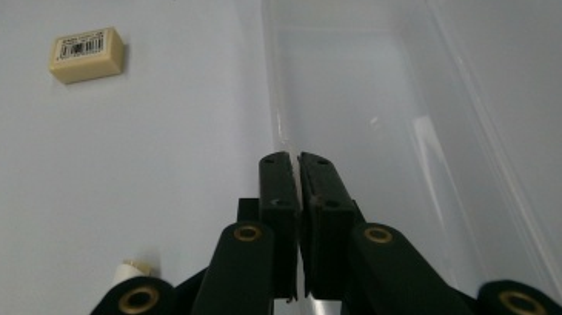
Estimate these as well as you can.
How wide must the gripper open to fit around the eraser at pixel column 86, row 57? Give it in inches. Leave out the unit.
1

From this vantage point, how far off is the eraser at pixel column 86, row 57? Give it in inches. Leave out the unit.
7

